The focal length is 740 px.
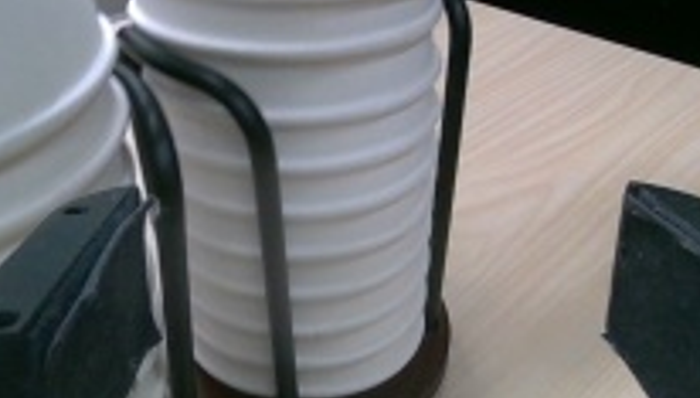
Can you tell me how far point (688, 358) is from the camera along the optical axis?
3.52 inches

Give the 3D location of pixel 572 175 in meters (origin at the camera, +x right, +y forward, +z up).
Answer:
(0.112, 0.381, 0.012)

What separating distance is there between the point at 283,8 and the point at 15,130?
7.4 centimetres

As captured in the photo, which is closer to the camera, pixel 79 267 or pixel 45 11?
pixel 79 267

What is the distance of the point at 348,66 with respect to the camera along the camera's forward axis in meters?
0.184

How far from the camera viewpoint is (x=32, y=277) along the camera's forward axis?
7.7 centimetres

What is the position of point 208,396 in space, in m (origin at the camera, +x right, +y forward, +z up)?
(-0.046, 0.240, -0.064)

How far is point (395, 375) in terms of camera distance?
0.251m

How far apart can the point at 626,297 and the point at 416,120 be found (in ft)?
0.355

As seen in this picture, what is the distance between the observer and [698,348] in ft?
0.288

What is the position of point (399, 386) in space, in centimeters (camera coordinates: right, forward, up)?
(1.6, 24.9, -6.2)

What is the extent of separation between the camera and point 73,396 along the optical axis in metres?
0.077

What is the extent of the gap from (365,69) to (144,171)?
0.062 meters

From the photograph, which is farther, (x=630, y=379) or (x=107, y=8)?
(x=107, y=8)

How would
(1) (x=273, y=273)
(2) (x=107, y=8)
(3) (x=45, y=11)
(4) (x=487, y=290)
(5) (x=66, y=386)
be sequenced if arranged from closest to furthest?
(5) (x=66, y=386) < (3) (x=45, y=11) < (1) (x=273, y=273) < (4) (x=487, y=290) < (2) (x=107, y=8)

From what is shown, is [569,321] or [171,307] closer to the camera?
[171,307]

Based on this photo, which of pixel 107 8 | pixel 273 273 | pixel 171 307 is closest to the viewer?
pixel 171 307

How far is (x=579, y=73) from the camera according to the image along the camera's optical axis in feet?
1.595

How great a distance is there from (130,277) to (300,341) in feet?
0.429

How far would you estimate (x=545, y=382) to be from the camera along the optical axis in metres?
0.267

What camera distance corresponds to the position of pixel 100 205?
96 millimetres

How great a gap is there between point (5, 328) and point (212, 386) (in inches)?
7.10
